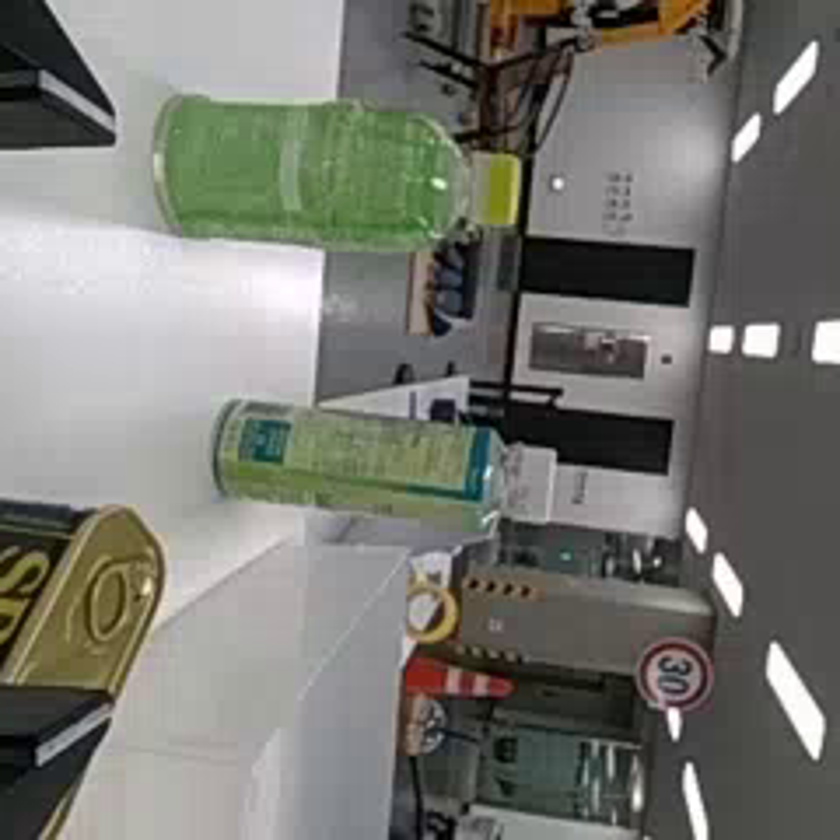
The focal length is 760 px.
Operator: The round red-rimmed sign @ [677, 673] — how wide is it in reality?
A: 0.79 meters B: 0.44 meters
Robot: B
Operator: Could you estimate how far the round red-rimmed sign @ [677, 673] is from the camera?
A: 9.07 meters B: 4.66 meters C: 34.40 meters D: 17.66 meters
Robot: B
